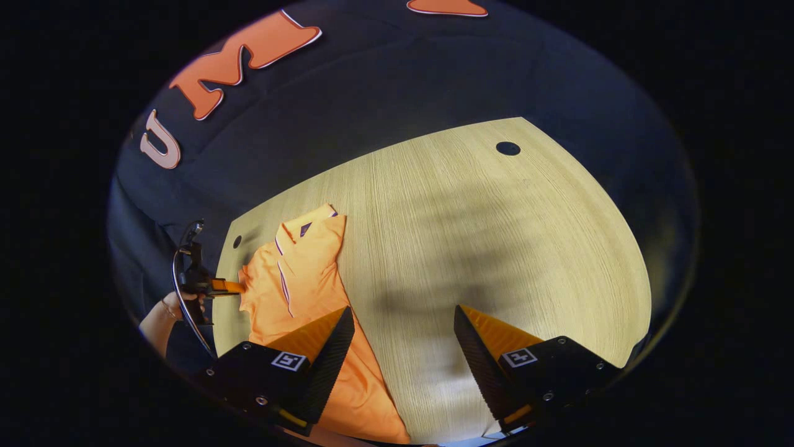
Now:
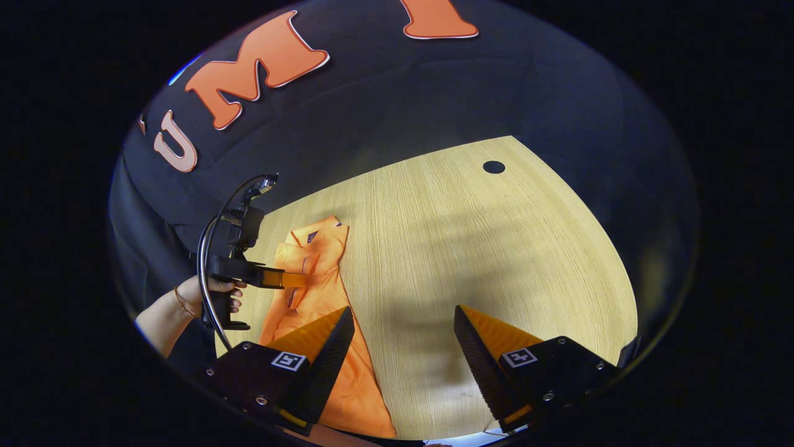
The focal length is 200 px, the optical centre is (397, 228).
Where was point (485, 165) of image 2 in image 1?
[498, 146]
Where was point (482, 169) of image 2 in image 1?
[495, 150]
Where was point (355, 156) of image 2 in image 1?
[351, 137]
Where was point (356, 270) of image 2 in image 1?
[357, 268]
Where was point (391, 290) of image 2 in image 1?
[399, 291]
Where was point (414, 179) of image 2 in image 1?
[419, 161]
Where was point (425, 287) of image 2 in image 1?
[440, 288]
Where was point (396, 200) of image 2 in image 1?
[399, 184]
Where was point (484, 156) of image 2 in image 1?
[496, 137]
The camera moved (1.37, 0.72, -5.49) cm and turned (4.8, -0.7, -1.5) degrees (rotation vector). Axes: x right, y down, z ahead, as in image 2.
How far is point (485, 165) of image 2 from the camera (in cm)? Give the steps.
In image 1: (498, 146)
Lens distortion: too large to triangulate
Depth ≈ 42.5 cm
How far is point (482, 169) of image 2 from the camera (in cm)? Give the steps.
In image 1: (495, 150)
Lens distortion: too large to triangulate
Depth ≈ 42.3 cm
